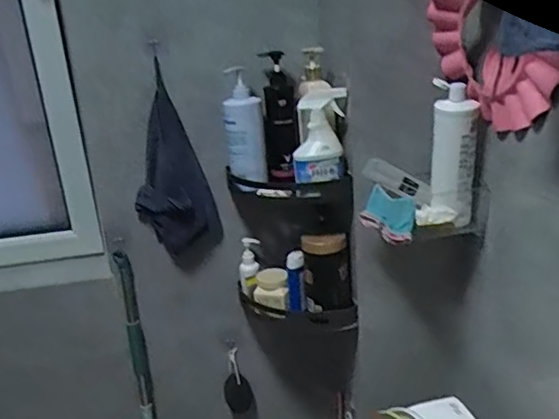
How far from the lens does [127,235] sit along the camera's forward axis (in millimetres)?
1258

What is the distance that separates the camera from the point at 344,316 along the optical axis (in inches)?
46.03

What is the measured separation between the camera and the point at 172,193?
1.262m

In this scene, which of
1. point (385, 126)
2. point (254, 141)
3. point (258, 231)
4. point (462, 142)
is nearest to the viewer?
point (462, 142)

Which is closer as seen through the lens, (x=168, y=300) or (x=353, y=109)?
(x=353, y=109)

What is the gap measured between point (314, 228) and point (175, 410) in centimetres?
54.1

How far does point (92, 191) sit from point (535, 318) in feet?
3.839

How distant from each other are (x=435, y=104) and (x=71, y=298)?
2.820ft

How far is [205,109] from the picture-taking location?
1.303 meters

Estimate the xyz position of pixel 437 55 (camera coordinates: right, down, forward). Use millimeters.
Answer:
(279, -273, 1013)

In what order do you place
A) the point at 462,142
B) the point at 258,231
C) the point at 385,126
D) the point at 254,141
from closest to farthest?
the point at 462,142 < the point at 385,126 < the point at 254,141 < the point at 258,231

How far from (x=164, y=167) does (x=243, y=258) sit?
26.7cm

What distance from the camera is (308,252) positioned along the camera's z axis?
1.151 meters

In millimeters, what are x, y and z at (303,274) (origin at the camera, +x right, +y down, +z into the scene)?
(50, 133, 1176)

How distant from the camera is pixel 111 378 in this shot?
133.7cm

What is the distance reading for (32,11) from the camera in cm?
153.9

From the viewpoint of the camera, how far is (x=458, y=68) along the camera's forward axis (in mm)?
1001

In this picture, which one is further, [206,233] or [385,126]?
[206,233]

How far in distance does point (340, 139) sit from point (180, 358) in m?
0.634

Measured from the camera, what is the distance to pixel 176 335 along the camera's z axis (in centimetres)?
132.6

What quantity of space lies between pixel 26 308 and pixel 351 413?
29.41 inches

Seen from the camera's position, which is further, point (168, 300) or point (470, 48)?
point (168, 300)

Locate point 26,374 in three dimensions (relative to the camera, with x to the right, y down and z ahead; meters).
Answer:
(-0.559, 0.364, 1.265)
